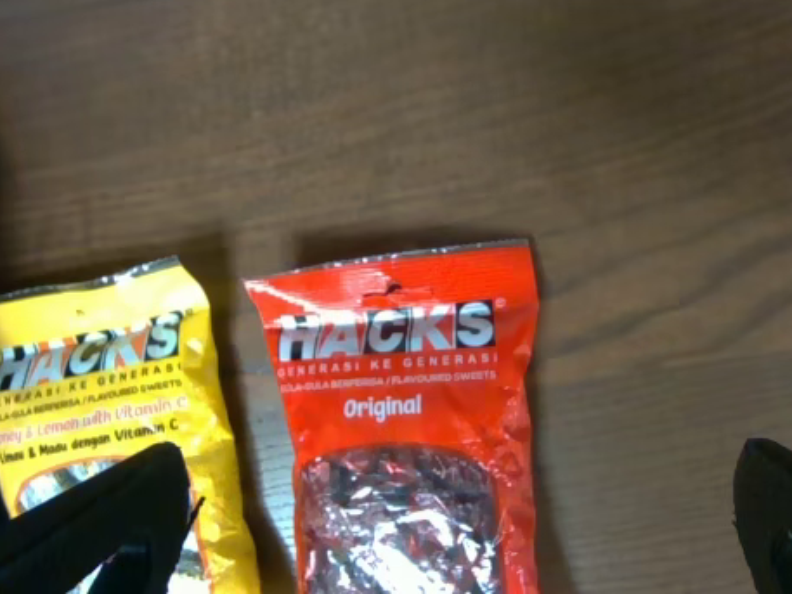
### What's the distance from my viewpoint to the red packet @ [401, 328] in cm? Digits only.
22.2

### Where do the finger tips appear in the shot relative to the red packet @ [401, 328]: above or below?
below

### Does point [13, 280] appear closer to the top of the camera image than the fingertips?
yes

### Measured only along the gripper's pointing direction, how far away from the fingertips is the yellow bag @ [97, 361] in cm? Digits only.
12.6

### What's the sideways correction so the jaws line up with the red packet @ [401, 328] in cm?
2.1 to the left

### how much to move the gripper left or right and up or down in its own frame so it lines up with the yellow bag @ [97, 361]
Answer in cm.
14.9 to the left / 5.7 down

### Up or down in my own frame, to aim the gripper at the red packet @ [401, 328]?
down

